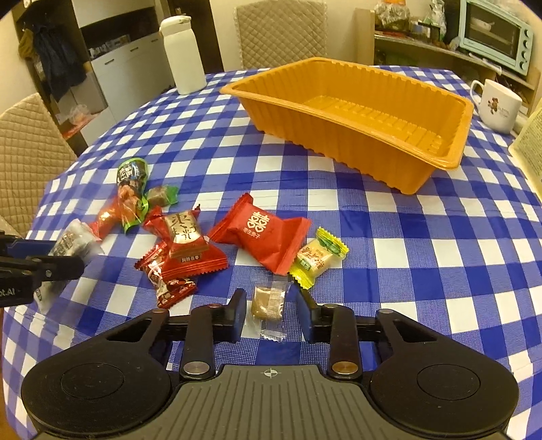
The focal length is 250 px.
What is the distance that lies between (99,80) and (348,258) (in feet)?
7.990

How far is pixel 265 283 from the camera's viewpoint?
184 mm

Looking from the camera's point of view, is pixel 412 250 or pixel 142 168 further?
pixel 142 168

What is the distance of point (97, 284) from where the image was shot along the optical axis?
19.8 cm

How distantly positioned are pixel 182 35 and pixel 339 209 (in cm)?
47.6

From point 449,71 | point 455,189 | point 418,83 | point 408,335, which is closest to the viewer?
point 408,335

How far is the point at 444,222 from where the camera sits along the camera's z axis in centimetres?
19.6

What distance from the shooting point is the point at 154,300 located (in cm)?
18.3

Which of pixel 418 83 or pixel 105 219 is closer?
pixel 105 219

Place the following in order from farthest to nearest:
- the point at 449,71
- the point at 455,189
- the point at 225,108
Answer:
the point at 449,71, the point at 225,108, the point at 455,189

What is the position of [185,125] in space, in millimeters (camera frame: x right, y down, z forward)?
(-137, -176, 366)

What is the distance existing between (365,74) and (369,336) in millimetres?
379

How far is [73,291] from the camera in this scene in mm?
195

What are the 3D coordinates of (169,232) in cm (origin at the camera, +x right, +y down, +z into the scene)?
(-7.8, -0.2, 18.5)

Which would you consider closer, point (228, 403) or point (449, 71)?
point (228, 403)

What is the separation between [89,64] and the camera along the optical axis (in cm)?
134.0

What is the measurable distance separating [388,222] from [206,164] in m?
0.206

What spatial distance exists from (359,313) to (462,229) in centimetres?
13.7

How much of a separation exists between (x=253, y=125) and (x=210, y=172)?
113 millimetres

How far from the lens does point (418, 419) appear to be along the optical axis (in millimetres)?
35

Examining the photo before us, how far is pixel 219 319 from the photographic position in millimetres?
91

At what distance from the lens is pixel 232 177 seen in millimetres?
262

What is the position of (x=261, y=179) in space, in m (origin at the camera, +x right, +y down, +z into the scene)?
(-0.009, -0.055, 0.253)
